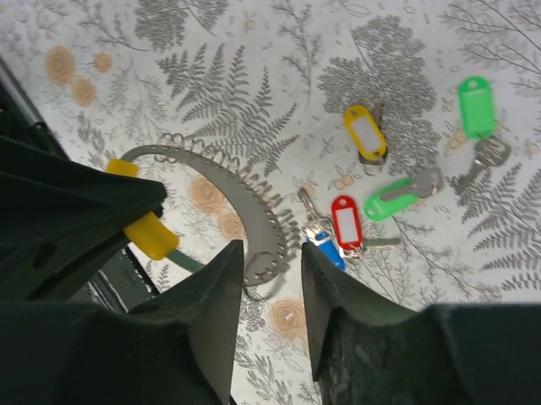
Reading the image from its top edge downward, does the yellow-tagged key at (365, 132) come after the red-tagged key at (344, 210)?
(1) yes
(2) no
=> (2)
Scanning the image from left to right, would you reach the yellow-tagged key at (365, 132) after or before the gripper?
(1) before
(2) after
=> (2)
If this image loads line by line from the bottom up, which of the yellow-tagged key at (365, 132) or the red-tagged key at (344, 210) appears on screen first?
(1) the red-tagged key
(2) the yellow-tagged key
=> (1)
